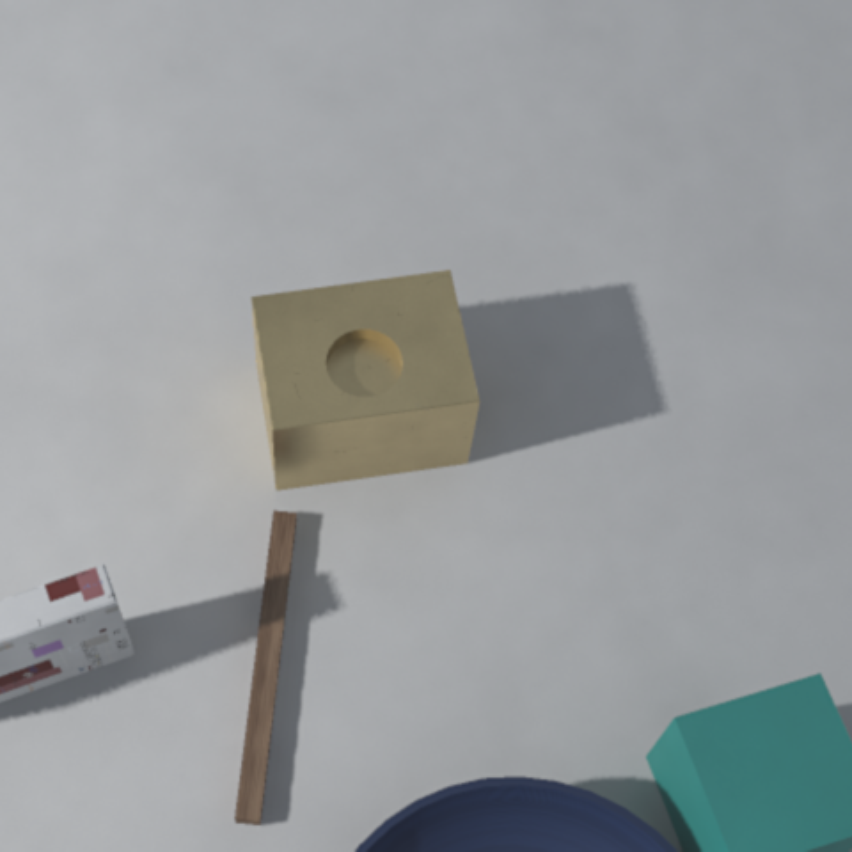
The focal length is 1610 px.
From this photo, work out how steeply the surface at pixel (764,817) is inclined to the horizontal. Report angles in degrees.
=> 0 degrees
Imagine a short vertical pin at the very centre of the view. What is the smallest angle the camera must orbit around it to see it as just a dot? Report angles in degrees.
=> 26 degrees
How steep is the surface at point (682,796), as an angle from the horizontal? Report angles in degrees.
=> 90 degrees
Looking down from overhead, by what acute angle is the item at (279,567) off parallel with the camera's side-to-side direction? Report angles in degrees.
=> 86 degrees
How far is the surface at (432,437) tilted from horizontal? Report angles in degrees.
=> 90 degrees
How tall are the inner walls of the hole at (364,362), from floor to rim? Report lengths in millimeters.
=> 8 millimetres
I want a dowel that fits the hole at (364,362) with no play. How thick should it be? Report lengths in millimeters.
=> 28 millimetres
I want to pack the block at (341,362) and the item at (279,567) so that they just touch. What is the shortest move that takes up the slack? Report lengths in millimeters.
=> 11 millimetres
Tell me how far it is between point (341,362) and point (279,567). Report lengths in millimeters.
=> 81 millimetres
